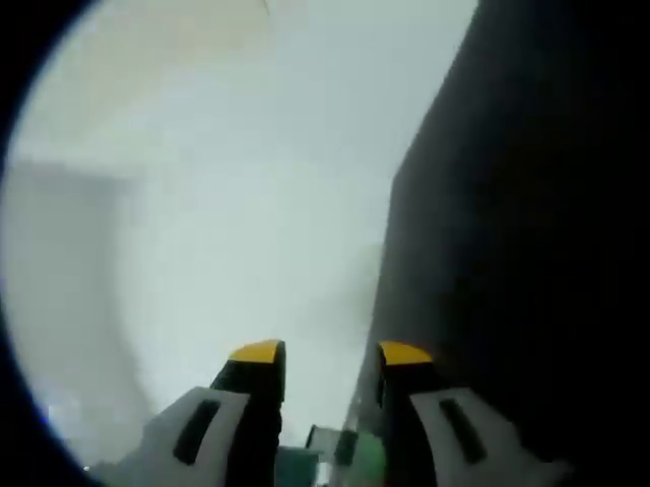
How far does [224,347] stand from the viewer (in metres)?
0.755

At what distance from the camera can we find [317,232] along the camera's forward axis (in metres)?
0.678

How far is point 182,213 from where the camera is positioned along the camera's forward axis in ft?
2.536

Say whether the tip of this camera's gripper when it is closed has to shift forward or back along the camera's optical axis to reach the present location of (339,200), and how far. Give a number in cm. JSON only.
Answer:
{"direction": "forward", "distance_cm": 53.4}

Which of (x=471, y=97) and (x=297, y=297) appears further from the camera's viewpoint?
(x=297, y=297)

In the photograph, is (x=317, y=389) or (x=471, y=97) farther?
(x=317, y=389)

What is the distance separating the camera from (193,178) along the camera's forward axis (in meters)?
0.727

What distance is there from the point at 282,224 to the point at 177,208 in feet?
1.767

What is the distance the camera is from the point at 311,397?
70.1 cm

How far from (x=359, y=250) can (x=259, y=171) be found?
0.427 meters

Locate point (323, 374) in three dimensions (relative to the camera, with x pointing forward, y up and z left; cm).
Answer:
(68.9, -48.2, 1.2)

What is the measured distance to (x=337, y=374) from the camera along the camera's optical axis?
2.232ft

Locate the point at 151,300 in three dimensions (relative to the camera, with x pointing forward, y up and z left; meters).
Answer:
(0.836, -0.301, 0.938)

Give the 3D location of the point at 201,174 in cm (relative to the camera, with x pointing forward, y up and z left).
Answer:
(69.9, 27.6, 48.6)

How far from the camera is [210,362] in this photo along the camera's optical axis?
77.6 centimetres

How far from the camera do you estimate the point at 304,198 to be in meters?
0.680

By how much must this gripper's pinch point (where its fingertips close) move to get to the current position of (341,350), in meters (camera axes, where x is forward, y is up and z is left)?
(0.548, -0.310, -0.041)

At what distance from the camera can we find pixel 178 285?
2.589ft

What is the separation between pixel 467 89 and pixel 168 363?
149.7cm

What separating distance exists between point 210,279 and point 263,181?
1.428 feet

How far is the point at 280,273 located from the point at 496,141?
0.688m

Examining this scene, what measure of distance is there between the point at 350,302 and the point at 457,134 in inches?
23.85

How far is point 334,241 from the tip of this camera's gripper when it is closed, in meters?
0.546

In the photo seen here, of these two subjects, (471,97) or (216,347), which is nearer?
(471,97)

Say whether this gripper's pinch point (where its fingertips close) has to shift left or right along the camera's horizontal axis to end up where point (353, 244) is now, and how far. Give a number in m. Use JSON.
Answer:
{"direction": "right", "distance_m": 0.073}
